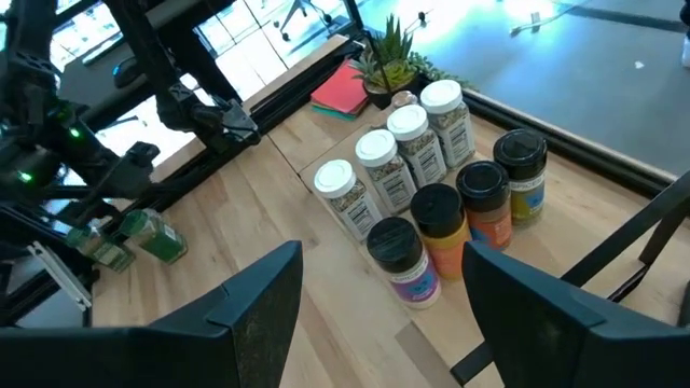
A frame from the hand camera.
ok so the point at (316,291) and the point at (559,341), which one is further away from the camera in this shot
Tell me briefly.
Looks like the point at (316,291).
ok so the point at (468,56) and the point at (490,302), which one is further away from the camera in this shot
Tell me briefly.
Looks like the point at (468,56).
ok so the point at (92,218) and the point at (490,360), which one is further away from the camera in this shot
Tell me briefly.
Looks like the point at (92,218).
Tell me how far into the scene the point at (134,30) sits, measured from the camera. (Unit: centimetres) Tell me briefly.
About 56.6 centimeters from the camera.
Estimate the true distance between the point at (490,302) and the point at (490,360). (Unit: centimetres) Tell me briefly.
Looks like 13.5 centimeters.
